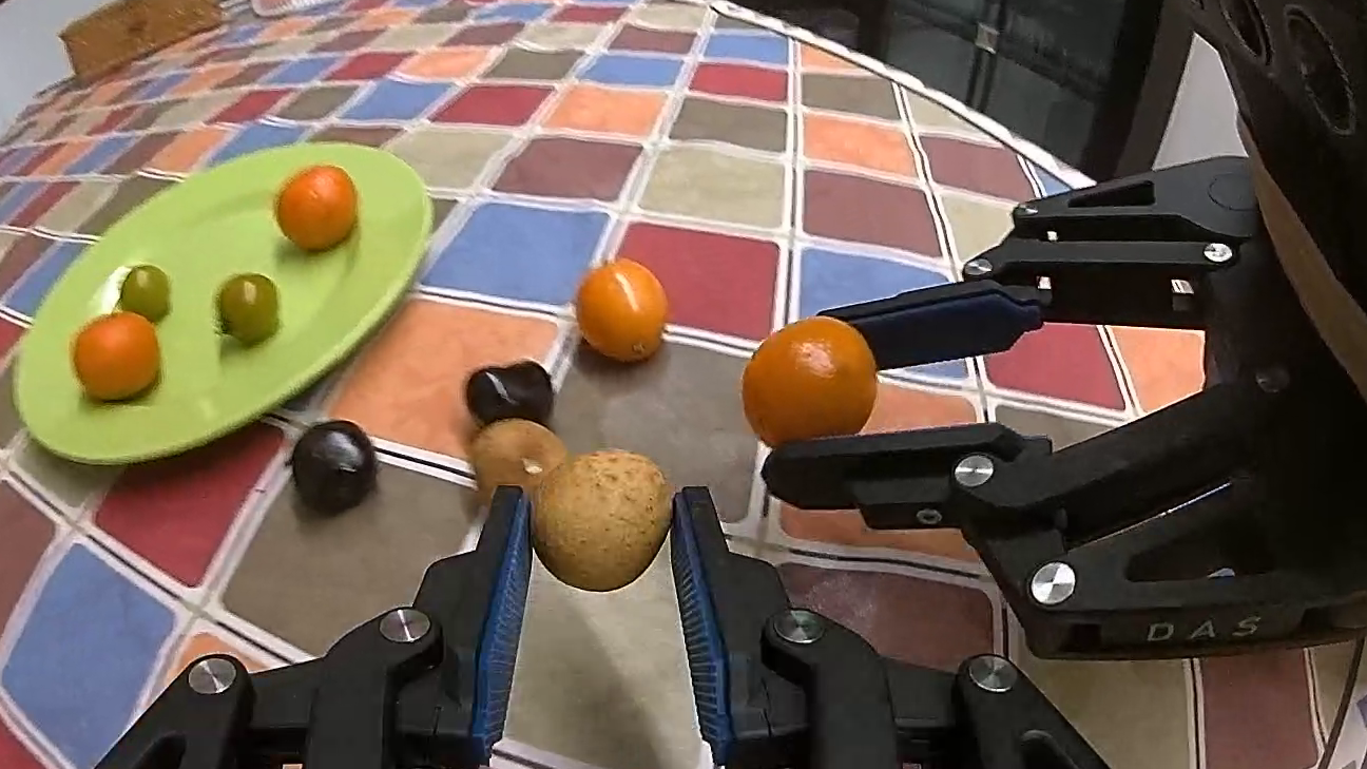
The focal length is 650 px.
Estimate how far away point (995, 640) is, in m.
0.141
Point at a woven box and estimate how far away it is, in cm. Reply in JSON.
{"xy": [141, 22], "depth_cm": 68.3}
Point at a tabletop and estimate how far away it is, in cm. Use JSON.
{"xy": [820, 173], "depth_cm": 31.7}
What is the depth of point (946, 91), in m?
1.233
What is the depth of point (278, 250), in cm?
28.1
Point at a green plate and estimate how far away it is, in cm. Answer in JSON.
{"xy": [207, 236], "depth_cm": 29.6}
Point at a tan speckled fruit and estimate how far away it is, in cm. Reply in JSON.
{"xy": [603, 521], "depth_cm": 11.3}
